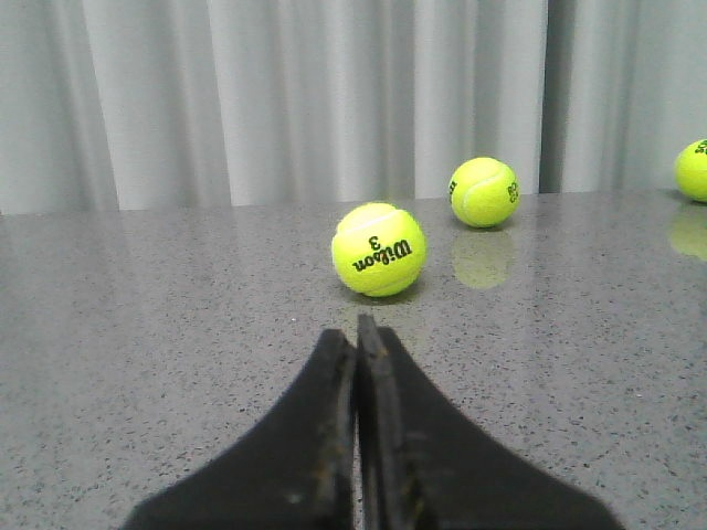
how much behind pixel (486, 435) is pixel (202, 316)
In millimetres, please. Answer in JSON. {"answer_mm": 308}
Give me the direct distance from pixel (202, 316) to pixel (634, 134). In millimetres, please. Answer in JSON. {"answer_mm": 557}
From the camera, how far is pixel (589, 248)? In millimetres, please. Answer in JSON. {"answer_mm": 466}
